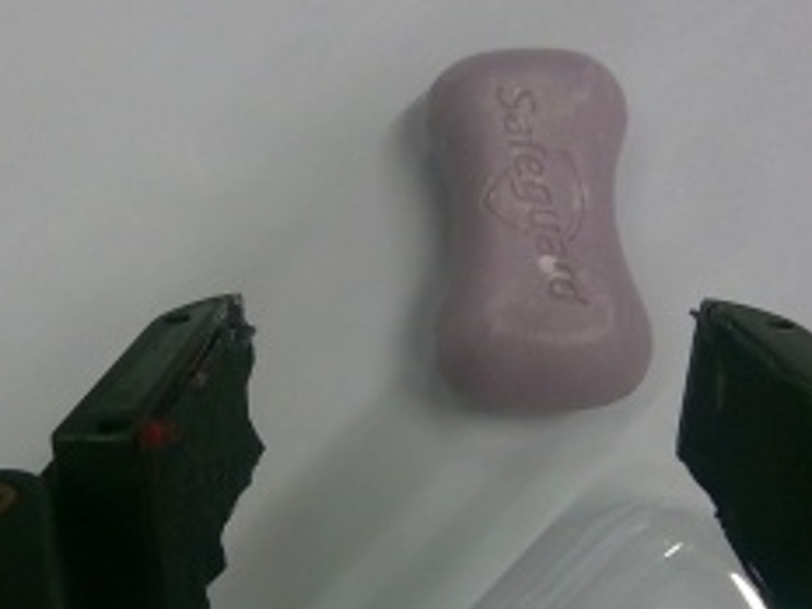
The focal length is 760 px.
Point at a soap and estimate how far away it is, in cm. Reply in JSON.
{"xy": [540, 330], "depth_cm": 16.9}
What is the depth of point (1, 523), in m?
0.065
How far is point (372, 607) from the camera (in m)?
0.184
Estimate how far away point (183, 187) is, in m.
0.216
